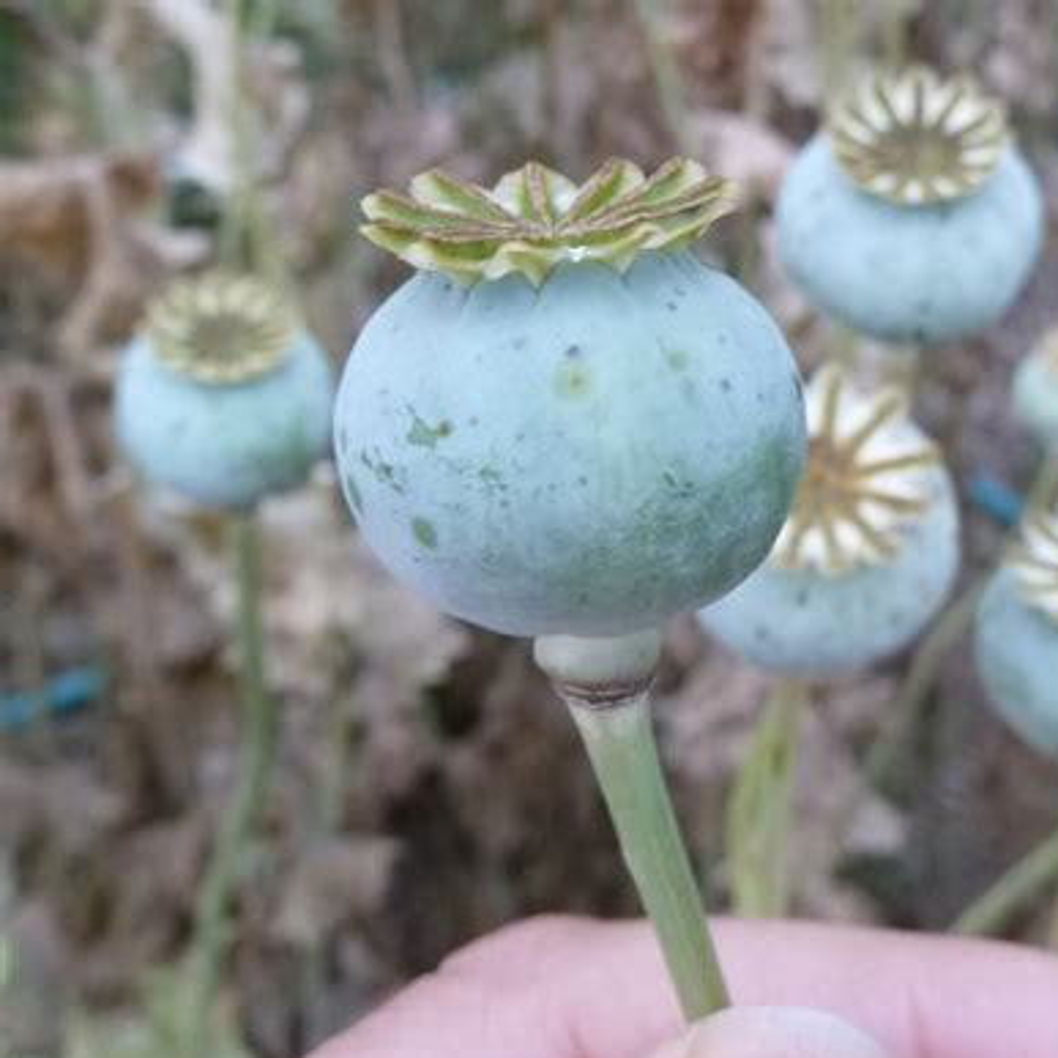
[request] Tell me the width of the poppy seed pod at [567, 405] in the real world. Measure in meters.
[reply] 0.044 m
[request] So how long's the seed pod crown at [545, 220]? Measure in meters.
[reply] 0.036 m
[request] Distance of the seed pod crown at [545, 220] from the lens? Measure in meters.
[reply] 0.262 m
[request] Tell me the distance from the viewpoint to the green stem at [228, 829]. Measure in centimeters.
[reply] 52.6 cm
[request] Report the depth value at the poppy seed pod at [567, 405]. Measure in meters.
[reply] 0.253 m
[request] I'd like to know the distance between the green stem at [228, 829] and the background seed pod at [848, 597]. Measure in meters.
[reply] 0.192 m
